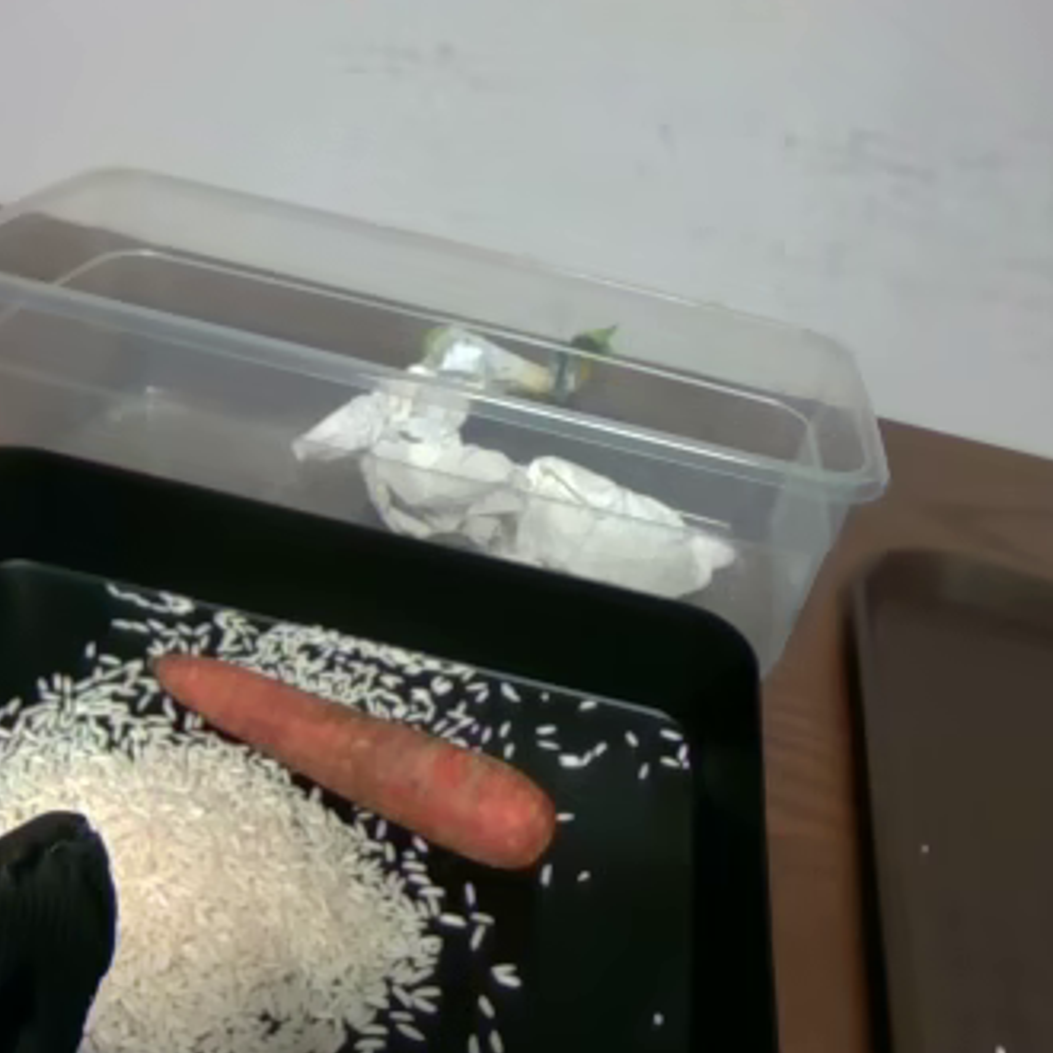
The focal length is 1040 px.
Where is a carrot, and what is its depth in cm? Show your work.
Location: (400, 770)
Edge pixels: (335, 792), (367, 715)
Span in the image = √((367 - 335)² + (792 - 715)²) = 83 px
Real span ≈ 2.2 cm
Distance = focal length · real span / span in the image = 1040 · 2.2 / 83 = 27.6 cm
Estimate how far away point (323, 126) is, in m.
0.578
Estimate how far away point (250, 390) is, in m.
0.330
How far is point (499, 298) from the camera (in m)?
0.439
